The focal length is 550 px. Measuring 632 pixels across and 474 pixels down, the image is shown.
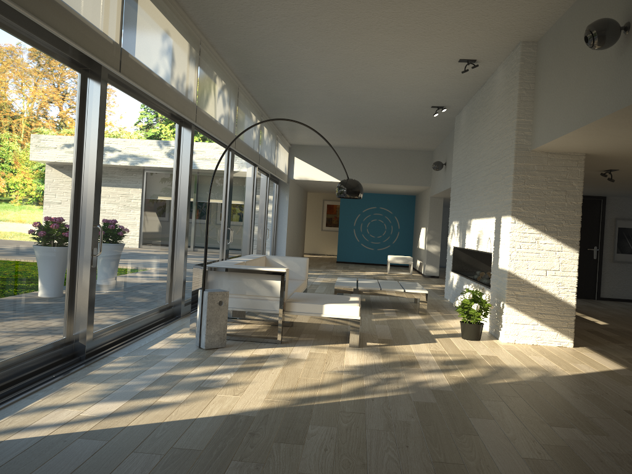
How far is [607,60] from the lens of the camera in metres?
3.87

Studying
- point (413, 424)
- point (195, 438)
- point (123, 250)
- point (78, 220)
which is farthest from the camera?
point (123, 250)

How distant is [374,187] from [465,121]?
21.1ft

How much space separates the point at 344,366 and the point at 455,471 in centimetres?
181

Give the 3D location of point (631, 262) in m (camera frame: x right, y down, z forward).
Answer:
(5.89, 0.61, 10.23)

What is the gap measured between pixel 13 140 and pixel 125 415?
5.66ft

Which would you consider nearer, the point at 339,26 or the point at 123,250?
the point at 123,250

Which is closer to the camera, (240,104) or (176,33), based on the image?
(176,33)

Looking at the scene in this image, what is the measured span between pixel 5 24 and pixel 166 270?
3.06m

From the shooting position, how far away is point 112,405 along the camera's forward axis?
304 cm

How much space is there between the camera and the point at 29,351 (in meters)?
3.49

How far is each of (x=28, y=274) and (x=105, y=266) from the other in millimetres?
874

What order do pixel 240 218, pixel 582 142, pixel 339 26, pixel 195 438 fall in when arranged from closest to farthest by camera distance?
pixel 195 438
pixel 582 142
pixel 339 26
pixel 240 218

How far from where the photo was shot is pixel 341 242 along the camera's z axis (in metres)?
16.8

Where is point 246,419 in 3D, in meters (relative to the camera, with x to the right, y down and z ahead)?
(-0.37, 1.02, 2.94)

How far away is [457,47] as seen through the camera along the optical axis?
5809 mm

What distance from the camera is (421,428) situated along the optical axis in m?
2.96

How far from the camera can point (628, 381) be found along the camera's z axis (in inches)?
167

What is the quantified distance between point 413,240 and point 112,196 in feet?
43.0

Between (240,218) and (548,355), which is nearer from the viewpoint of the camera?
(548,355)

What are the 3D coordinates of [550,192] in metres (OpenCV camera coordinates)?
(2.36, -0.37, 5.50)

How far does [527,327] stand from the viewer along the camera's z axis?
5518mm

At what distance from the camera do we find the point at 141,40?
14.2 feet
